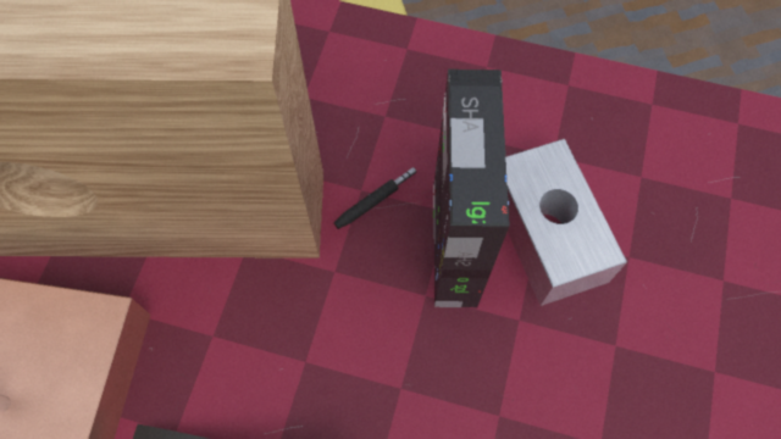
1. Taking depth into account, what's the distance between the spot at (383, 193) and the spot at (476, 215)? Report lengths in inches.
Around 4.7 inches
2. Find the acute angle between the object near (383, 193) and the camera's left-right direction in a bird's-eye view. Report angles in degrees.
Around 38°
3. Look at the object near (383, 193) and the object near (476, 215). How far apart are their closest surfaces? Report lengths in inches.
Around 0.4 inches
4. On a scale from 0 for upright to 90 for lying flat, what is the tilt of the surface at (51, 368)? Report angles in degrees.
Around 90°
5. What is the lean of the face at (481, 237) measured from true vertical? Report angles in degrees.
Around 0°
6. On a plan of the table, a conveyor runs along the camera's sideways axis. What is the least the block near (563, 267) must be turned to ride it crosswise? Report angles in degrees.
Around 19°
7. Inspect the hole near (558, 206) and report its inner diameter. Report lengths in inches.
Around 0.7 inches
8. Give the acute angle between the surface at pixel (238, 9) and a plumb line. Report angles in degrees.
Around 90°
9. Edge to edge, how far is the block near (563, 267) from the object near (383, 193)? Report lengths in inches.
Around 1.5 inches
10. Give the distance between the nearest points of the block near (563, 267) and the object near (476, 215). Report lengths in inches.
Around 0.3 inches
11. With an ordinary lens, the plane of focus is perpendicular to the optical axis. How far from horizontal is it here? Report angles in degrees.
Around 23°
